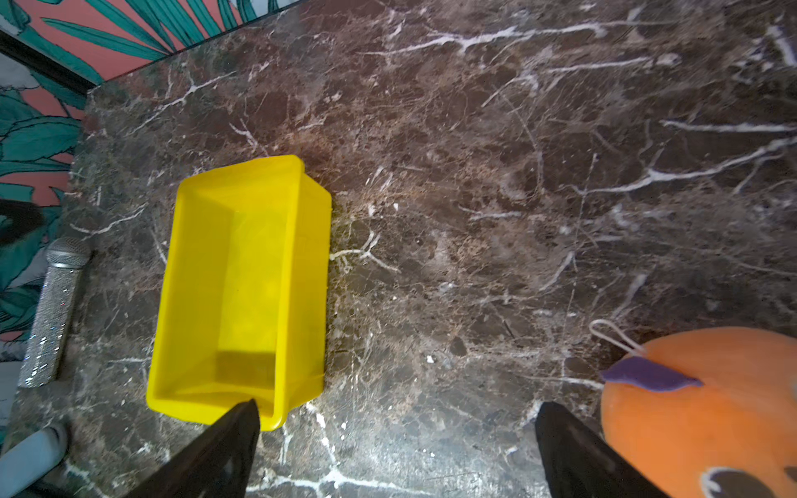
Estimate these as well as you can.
1. Checking alignment with the orange plush toy: does the arm go left or right?
(a) right
(b) left
a
2. How far is the yellow bin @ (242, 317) from the end of the gripper fingers?
(a) 12.5 in
(b) 50.4 in
(c) 101.2 in
(d) 25.1 in
a
